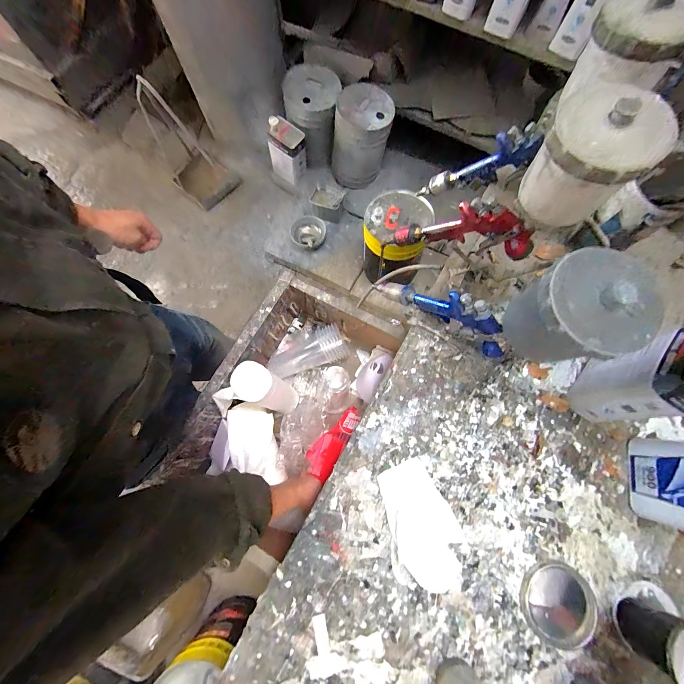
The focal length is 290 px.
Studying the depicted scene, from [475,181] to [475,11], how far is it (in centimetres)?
101.0

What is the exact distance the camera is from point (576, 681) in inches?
14.46

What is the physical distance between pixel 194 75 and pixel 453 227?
1.659 meters

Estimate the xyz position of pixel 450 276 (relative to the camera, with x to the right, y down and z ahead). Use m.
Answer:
(0.203, -0.122, 0.549)

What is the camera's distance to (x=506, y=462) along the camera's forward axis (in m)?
0.450

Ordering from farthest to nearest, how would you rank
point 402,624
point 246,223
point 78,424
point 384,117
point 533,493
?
point 246,223
point 384,117
point 533,493
point 402,624
point 78,424

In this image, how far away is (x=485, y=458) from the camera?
1.477 ft

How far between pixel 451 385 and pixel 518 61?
1.392 meters

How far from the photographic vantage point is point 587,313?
25.9 centimetres

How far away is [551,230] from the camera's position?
0.539 metres

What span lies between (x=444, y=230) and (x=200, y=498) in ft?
1.812

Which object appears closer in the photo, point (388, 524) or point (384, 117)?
point (388, 524)

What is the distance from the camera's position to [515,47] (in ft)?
3.544

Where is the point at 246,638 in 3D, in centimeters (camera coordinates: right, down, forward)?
(-13.0, 40.4, 39.8)

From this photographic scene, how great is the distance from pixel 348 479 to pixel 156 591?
255 millimetres

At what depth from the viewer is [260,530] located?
15.42 inches

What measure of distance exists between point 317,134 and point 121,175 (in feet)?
4.208

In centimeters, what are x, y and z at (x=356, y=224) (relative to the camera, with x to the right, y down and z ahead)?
(7.8, -62.0, 154.3)

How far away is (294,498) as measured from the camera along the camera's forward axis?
0.481 metres

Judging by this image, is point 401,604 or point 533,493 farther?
point 533,493

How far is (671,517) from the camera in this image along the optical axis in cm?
39.3

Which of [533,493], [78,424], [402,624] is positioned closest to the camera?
[78,424]

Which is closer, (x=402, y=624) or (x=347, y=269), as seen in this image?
(x=402, y=624)
